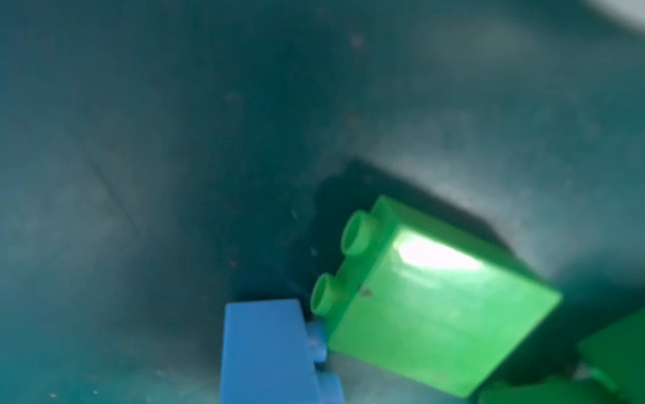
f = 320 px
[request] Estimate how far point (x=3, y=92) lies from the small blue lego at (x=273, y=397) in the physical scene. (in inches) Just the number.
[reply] 3
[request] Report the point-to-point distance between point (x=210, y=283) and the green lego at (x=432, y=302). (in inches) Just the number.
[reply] 2
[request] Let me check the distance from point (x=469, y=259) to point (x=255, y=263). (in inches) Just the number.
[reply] 2
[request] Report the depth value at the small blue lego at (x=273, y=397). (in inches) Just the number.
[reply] 2
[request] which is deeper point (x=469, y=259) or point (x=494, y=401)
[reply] point (x=494, y=401)
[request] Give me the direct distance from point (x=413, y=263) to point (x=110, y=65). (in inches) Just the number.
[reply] 3
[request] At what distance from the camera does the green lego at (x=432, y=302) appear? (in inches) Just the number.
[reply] 3
